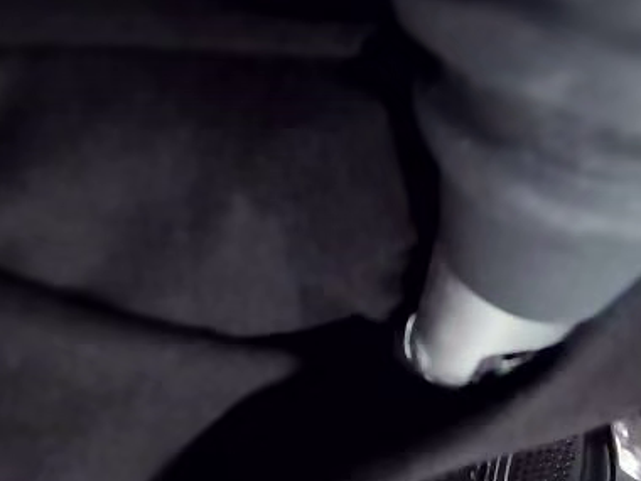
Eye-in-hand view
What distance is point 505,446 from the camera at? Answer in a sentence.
The depth of point 505,446 is 0.089 m.
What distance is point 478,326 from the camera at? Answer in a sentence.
The depth of point 478,326 is 0.081 m.
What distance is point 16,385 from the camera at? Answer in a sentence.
The depth of point 16,385 is 0.098 m.
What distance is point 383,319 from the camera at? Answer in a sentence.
The depth of point 383,319 is 0.096 m.
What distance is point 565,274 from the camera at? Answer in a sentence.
The depth of point 565,274 is 0.069 m.
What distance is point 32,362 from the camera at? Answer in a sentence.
The depth of point 32,362 is 0.096 m.
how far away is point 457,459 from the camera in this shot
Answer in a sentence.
Along the camera's viewing axis, point 457,459 is 0.088 m out.
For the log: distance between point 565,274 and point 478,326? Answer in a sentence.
The 3D distance between point 565,274 and point 478,326 comes to 0.018 m.
